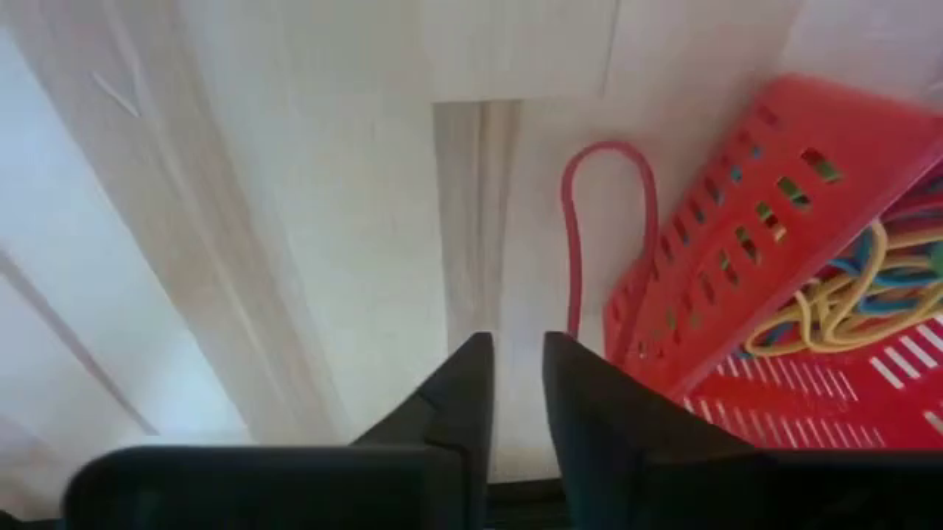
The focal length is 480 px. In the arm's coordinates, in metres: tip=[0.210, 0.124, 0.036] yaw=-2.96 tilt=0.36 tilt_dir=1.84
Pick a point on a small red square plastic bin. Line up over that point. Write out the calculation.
Small red square plastic bin: at (747, 240)
Where the gripper would land: (503, 224)
Offset right in the image ≈ 0.056 m
Offset up in the image ≈ 0.015 m, ignoring height (the point only appears below the landing spot because of the viewpoint)
Image right, in the arm's axes = (cos(yaw), sin(yaw)) = (cos(-2.96), sin(-2.96)) = (-0.984, -0.181)
Image up, in the arm's axes = (-sin(yaw), cos(yaw)) = (0.181, -0.984)
Move = offset right × image right + offset up × image up = 0.056 × (-0.984, -0.181) + 0.015 × (0.181, -0.984) = (-0.052, -0.025) m
Goal = tip + move = (0.210, 0.124) + (-0.052, -0.025) = (0.158, 0.099) m
Distance to move = √((-0.052)² + (-0.025)²) = 0.058 m
Already lined up (within 0.02 m)? 0.058 ≥ 0.02, so no
